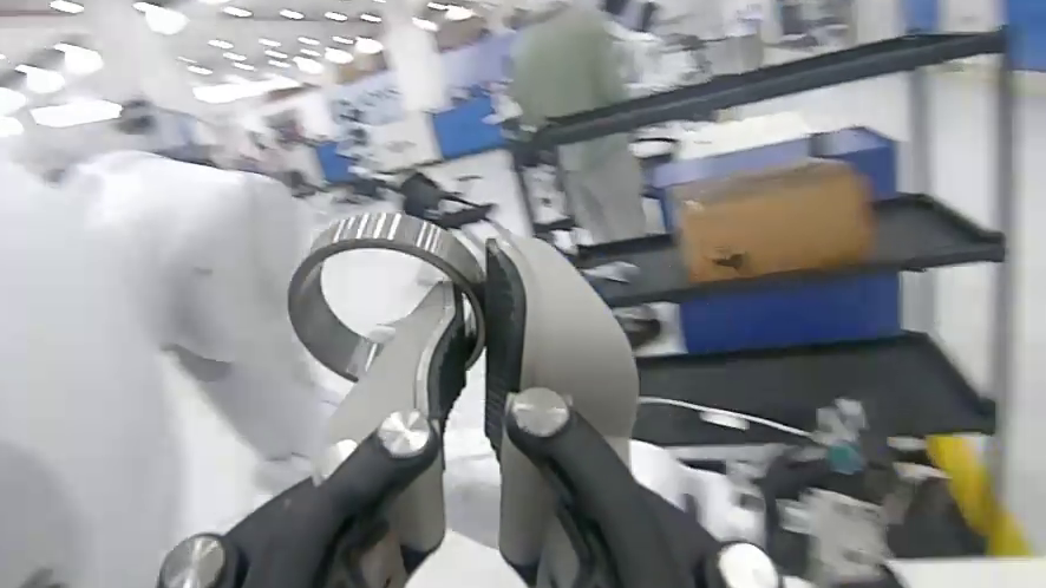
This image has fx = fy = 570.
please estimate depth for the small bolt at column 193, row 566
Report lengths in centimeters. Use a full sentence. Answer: From the viewpoint of this photo, the small bolt at column 193, row 566 is 7.0 cm away.
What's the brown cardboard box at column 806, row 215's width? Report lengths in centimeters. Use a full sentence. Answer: In reality, the brown cardboard box at column 806, row 215 is 18.9 cm wide.
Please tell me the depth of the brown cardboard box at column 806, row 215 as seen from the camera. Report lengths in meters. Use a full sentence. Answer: From the viewpoint of this photo, the brown cardboard box at column 806, row 215 is 0.974 m away.
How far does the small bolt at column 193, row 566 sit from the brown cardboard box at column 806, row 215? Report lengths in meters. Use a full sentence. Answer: As the crow flies, the brown cardboard box at column 806, row 215 to the small bolt at column 193, row 566 is 1.120 m.
